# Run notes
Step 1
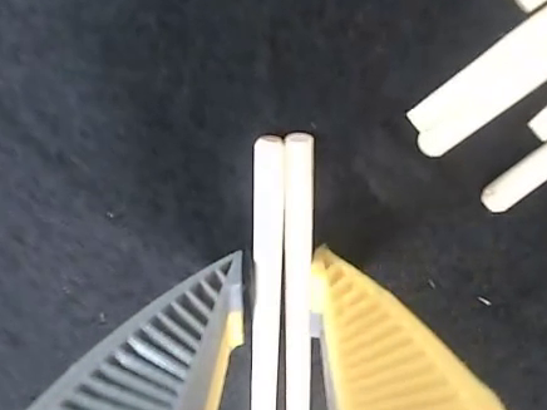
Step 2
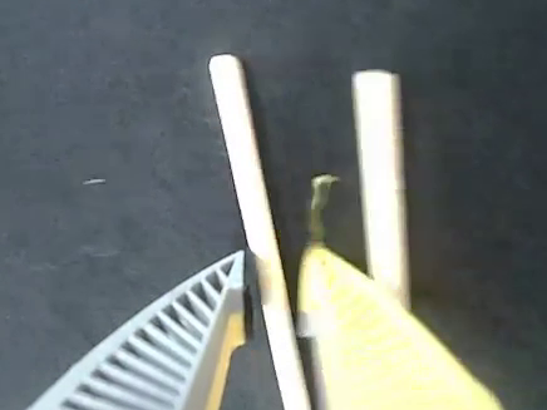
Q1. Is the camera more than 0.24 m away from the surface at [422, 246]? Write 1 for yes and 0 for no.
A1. 0

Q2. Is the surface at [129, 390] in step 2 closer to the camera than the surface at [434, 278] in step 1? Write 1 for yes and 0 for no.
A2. 1

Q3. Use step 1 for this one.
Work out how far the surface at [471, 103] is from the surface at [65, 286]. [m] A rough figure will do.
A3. 0.09 m

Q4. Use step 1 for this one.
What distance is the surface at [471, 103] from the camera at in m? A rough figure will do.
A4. 0.10 m

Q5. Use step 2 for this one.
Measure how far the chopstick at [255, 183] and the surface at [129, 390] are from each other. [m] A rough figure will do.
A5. 0.06 m

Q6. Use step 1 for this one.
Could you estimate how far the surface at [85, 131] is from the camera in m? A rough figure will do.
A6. 0.10 m

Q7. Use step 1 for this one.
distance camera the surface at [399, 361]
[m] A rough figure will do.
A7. 0.09 m

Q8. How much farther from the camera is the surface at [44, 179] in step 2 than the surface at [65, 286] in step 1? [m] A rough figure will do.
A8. 0.02 m

